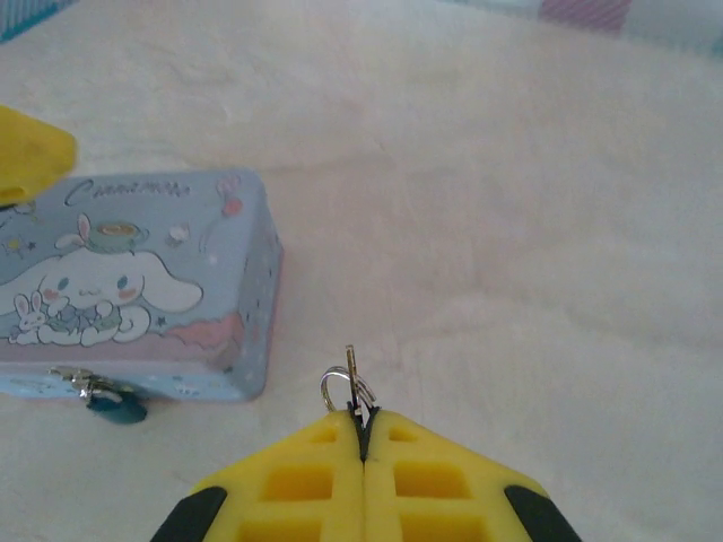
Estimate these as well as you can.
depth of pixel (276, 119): 423 millimetres
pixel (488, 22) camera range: 487 millimetres
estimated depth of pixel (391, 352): 285 millimetres
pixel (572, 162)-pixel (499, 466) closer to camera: Pixel (499, 466)
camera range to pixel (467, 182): 360 millimetres
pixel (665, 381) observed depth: 261 millimetres
